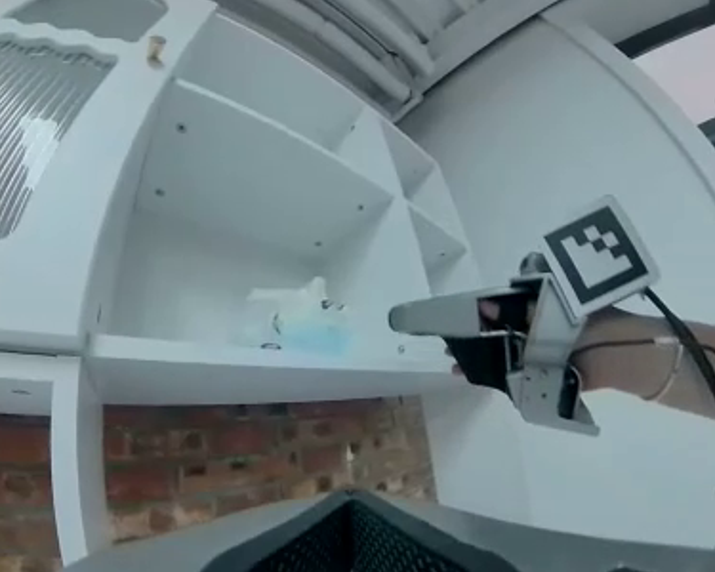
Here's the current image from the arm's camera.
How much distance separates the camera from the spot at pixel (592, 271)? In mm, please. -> 151 mm
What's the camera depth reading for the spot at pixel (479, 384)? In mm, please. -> 235 mm
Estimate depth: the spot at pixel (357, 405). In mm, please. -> 658 mm
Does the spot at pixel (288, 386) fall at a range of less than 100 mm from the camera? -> nope
